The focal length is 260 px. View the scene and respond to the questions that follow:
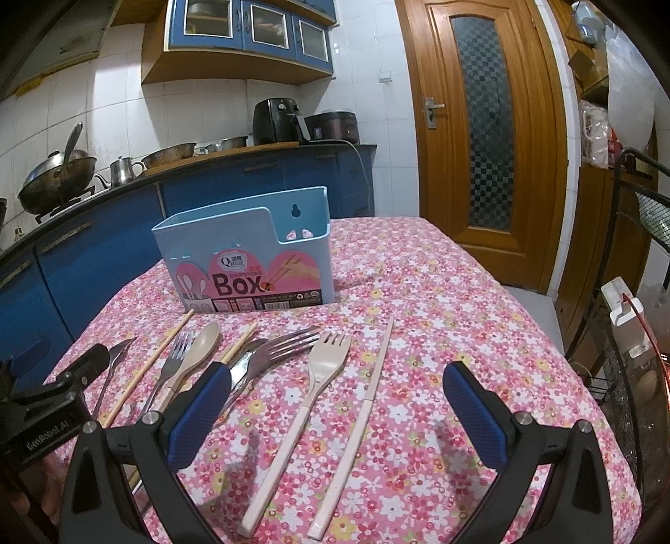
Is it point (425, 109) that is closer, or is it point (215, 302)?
point (215, 302)

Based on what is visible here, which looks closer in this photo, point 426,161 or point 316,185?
point 316,185

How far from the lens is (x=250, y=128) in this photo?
3.943 feet

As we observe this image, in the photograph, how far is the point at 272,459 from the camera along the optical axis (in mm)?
118

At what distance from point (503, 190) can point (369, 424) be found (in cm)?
142.5

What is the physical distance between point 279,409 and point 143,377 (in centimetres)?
13.9

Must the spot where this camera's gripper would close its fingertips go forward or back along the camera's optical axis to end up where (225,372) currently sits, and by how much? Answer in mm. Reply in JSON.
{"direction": "back", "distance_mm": 30}

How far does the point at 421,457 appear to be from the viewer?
11.2cm

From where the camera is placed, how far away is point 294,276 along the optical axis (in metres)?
0.25

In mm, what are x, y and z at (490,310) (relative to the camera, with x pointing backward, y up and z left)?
(-210, -18, -146)

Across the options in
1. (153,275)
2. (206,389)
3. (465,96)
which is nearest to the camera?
(206,389)

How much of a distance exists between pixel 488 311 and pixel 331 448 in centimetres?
18.3

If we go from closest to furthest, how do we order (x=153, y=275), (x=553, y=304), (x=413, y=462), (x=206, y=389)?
(x=206, y=389) < (x=413, y=462) < (x=153, y=275) < (x=553, y=304)

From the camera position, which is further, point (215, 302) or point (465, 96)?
point (465, 96)

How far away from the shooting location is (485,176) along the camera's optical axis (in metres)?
1.09

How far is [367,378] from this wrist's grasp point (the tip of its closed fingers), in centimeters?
5.0

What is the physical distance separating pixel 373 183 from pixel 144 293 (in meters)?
1.45

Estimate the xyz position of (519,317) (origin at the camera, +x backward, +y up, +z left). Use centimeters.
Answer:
(-19.5, -2.5, -17.2)

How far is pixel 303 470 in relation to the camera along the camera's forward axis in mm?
112

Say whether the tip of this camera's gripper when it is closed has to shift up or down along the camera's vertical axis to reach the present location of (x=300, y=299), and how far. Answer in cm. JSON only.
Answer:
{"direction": "up", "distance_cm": 2.8}

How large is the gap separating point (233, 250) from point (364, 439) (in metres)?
0.19

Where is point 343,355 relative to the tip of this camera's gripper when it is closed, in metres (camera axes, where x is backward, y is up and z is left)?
(-0.058, -0.011, -0.005)

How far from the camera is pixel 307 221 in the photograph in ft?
0.90

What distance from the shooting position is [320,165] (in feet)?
3.42

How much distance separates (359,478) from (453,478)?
4.9 centimetres

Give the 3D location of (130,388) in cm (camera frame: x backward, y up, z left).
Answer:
(-15.7, -8.5, 17.8)

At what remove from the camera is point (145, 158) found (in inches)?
24.67
